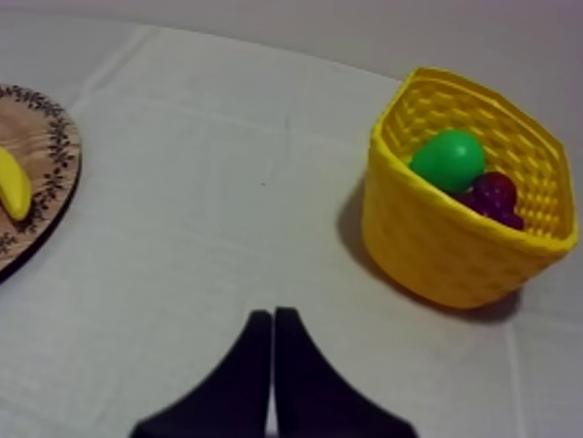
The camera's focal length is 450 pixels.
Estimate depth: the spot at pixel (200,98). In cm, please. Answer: approximately 47.4 centimeters
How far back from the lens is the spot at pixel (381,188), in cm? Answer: approximately 30.9 centimeters
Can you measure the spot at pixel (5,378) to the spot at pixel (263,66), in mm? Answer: approximately 459 millimeters
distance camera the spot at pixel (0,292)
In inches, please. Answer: approximately 10.5 inches
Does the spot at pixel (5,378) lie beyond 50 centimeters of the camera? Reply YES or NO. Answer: NO
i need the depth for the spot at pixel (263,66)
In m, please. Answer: approximately 0.552 meters
